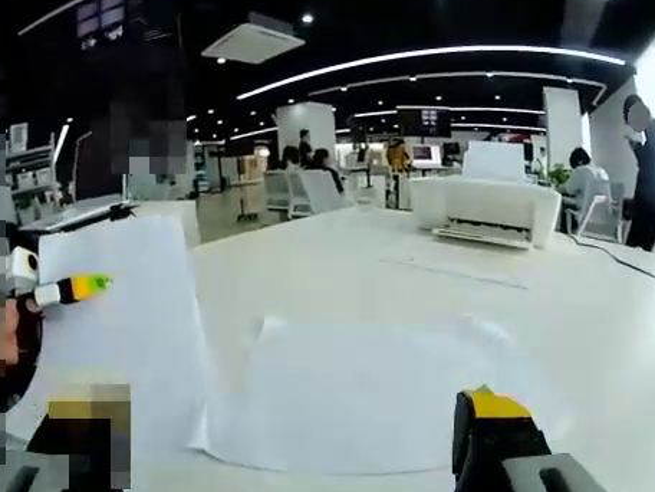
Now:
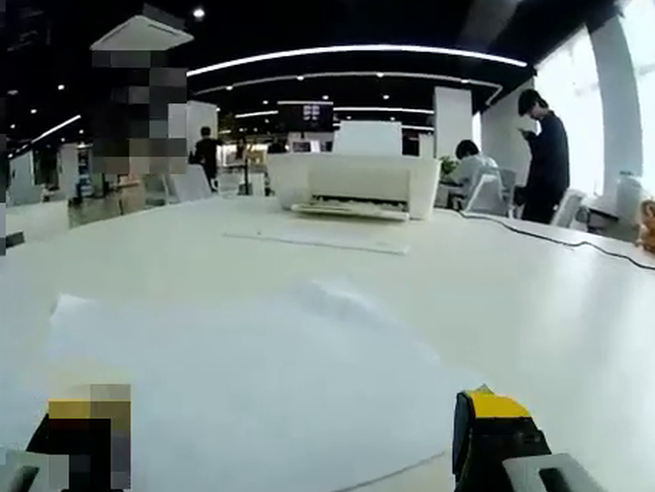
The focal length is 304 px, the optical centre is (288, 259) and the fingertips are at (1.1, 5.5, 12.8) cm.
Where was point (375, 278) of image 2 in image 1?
[509, 312]
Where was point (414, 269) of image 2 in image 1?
[537, 305]
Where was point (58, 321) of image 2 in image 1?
[263, 340]
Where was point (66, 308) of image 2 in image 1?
[269, 329]
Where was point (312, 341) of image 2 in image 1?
[468, 366]
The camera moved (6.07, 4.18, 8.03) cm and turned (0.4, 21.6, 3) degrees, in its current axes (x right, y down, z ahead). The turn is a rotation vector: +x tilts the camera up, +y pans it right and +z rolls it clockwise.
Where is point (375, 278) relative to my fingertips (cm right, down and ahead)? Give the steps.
Same point in image 1: (509, 312)
Lens distortion: too large to triangulate
Depth by eye: about 31.8 cm
Right of the camera: about 9.4 cm
Down from the camera: about 2.1 cm
Offset = (right, down, depth) - fingertips = (9.4, 2.1, 31.8) - (1.1, 5.5, 12.8) = (8.3, -3.4, 19.0) cm
Is that point where the fingertips would close? no
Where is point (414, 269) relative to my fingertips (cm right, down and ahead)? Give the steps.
Same point in image 1: (537, 305)
Lens distortion: too large to triangulate
Depth by eye: about 34.4 cm
Right of the camera: about 15.2 cm
Down from the camera: about 1.3 cm
Offset = (right, down, depth) - fingertips = (15.2, 1.3, 34.4) - (1.1, 5.5, 12.8) = (14.1, -4.2, 21.6) cm
Is that point where the fingertips would close? no
